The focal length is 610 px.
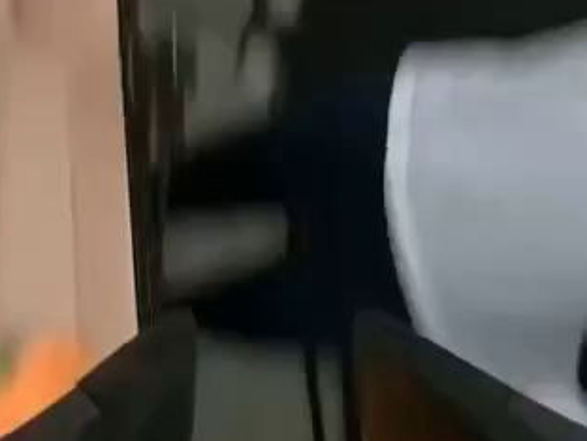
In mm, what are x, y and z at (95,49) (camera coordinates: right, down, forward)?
(-146, -125, 435)

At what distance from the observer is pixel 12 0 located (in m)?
0.381

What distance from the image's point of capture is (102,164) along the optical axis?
42.0 centimetres

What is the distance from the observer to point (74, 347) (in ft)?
1.200

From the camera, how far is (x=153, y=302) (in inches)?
17.10

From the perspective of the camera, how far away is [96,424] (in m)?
0.062

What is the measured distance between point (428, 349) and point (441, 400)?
1.5cm

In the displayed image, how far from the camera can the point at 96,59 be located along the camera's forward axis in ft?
1.427

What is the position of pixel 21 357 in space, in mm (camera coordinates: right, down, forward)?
(-158, 79, 336)

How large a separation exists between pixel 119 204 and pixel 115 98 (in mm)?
81

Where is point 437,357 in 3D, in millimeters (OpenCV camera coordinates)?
(20, 19, 86)

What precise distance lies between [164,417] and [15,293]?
0.307 meters

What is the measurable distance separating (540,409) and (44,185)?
35.7 centimetres

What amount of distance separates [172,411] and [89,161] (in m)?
0.362

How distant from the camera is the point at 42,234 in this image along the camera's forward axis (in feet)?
1.198

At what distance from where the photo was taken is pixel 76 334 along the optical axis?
0.372 metres

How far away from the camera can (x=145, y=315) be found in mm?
425
